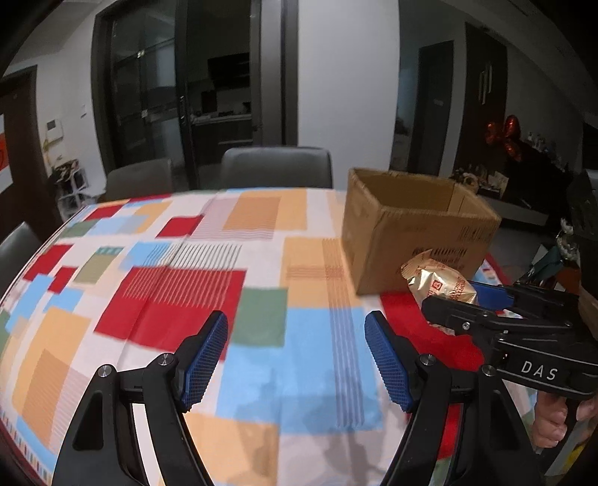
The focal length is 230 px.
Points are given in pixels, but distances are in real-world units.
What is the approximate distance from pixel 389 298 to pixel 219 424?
29.9 centimetres

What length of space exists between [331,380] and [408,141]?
376.7cm

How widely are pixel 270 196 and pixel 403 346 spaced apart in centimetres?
59.7

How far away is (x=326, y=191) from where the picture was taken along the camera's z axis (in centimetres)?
66.2

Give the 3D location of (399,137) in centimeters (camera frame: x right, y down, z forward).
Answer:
(161.0, -181.9, 298.9)

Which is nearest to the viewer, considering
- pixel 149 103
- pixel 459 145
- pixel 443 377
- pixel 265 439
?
pixel 443 377

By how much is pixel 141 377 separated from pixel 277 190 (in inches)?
25.52

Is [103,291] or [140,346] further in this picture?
[103,291]

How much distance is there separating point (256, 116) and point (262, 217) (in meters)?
1.251

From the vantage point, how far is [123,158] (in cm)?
136.5

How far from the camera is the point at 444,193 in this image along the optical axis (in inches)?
14.97

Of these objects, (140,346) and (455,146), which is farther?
(455,146)

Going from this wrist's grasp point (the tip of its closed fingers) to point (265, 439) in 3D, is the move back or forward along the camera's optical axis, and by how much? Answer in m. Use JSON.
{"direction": "forward", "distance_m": 0.052}

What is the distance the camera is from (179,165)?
147.1cm

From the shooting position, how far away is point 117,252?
432 mm

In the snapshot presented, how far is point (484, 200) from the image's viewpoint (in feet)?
5.769

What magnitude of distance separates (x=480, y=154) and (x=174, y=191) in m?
2.875

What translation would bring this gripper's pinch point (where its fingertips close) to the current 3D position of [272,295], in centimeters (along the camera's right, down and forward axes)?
(-3.7, 2.9, 21.6)

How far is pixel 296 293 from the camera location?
1.154 ft

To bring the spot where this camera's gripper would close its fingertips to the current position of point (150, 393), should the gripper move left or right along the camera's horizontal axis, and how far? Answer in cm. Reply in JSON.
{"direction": "left", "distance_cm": 4.8}

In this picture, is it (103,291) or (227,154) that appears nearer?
(103,291)

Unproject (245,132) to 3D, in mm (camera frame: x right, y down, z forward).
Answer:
(-745, -1774, 2975)

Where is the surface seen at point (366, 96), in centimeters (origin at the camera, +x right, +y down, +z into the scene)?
(41.4, -92.9, 107.4)

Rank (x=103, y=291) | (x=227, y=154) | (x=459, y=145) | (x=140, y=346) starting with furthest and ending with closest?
(x=459, y=145) > (x=227, y=154) > (x=103, y=291) > (x=140, y=346)

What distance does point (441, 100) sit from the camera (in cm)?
198.0

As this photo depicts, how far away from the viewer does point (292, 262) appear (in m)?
0.410

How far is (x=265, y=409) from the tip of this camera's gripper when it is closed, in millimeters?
163
